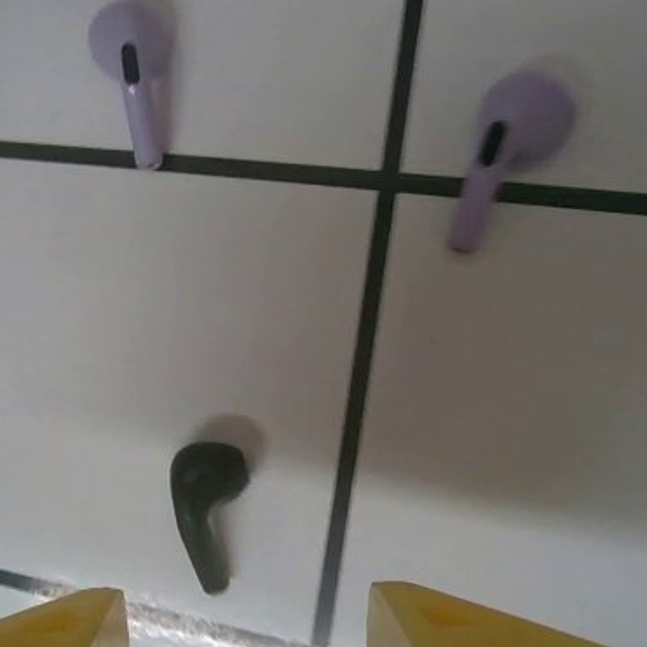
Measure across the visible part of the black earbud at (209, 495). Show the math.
Physical span ~ 3.3 cm
Opposite edges: (209, 442), (209, 593)
Apparent span = 593 - 442 = 151 px
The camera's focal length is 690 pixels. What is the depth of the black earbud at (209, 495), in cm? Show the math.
Distance = focal length * physical span / apparent span = 690 * 3.3 / 151 = 15.1 cm
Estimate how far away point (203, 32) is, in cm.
14.3
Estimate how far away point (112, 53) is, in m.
0.144
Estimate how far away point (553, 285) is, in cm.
13.0
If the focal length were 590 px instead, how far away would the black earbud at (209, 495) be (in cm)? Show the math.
Distance = focal length * physical span / apparent span = 590 * 3.3 / 151 = 12.9 cm
